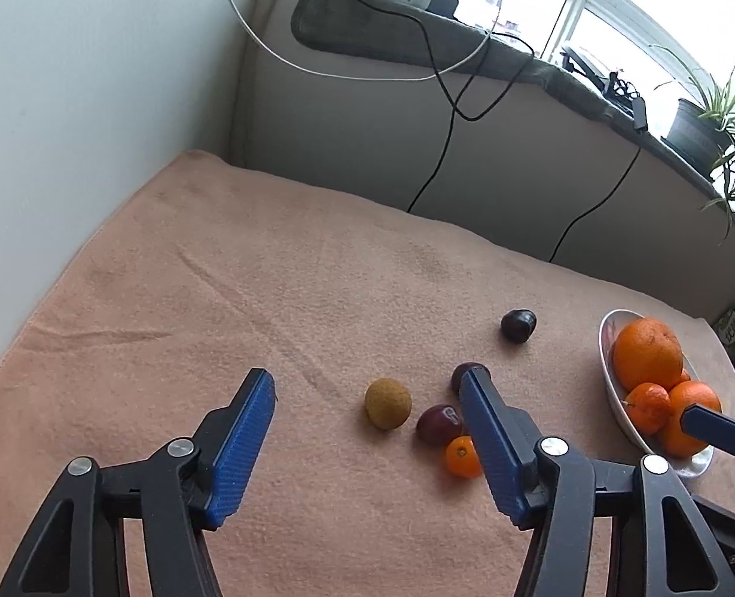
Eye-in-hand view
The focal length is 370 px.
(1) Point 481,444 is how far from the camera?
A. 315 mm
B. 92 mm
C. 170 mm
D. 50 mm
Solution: B. 92 mm
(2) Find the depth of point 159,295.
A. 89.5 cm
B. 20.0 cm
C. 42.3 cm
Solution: B. 20.0 cm
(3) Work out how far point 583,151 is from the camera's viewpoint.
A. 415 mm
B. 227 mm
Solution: A. 415 mm
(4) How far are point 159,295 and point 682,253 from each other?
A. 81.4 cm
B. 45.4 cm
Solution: A. 81.4 cm
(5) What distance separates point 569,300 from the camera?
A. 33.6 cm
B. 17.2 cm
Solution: A. 33.6 cm
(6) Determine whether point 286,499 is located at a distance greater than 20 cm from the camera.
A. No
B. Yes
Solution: A. No
